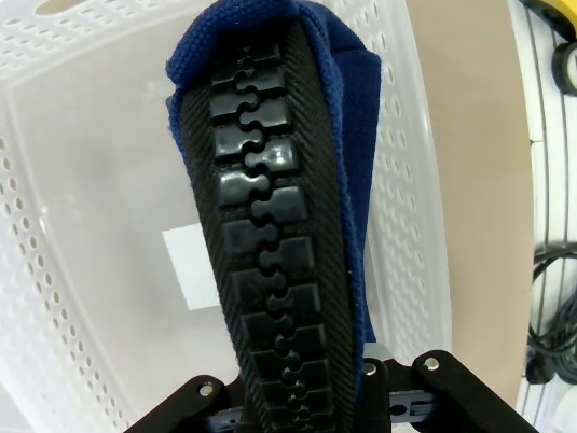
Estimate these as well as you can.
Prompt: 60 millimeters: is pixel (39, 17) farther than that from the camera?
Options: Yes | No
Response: Yes

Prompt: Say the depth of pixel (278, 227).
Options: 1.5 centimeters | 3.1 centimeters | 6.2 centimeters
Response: 6.2 centimeters

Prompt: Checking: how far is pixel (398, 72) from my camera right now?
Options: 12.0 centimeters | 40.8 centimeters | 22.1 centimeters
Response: 12.0 centimeters

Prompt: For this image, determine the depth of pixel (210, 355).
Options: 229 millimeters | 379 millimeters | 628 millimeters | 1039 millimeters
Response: 229 millimeters

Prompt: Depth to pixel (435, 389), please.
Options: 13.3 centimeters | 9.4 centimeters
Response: 9.4 centimeters

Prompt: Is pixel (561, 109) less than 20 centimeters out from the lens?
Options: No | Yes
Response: No

